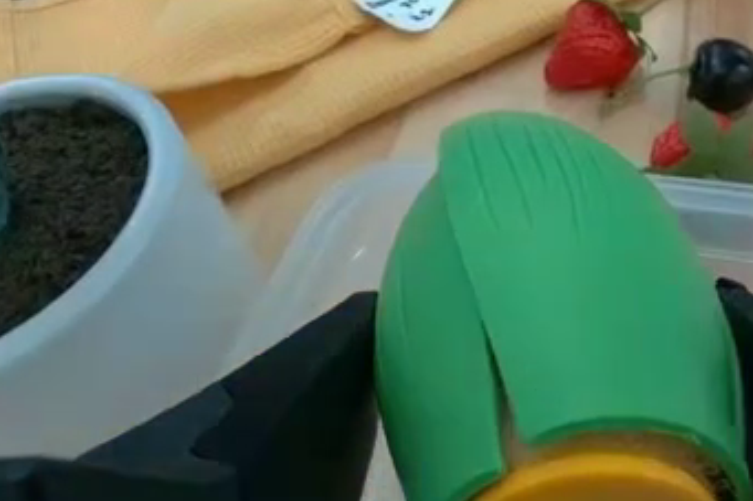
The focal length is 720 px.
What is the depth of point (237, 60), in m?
0.277
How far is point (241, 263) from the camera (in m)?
0.192
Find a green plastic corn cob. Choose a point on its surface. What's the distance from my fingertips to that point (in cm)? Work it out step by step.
Where the fingertips would meet: pixel (539, 320), depth ≈ 11.0 cm
Green plastic corn cob: pixel (559, 349), depth ≈ 7.5 cm
Forward = object depth − fingertip depth = 7.5 − 11.0 = -3.5 cm
Right of the fingertips ≈ -0.1 cm
Down from the fingertips ≈ -0.3 cm
Total distance = √(forward² + right² + down²) = √((-3.5)² + (-0.1)² + (-0.3)²) = 3.5 cm
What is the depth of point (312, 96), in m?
0.269
